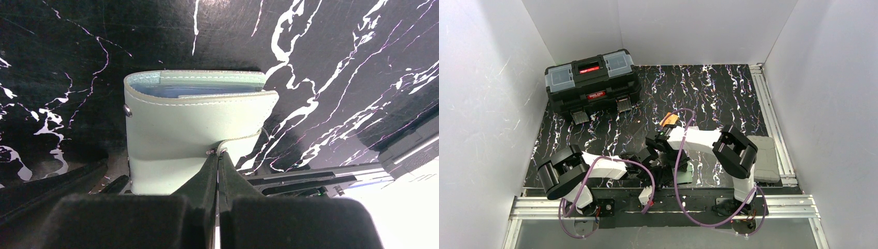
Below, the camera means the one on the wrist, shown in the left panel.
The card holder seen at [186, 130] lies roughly 3.7 cm from the fingertips.
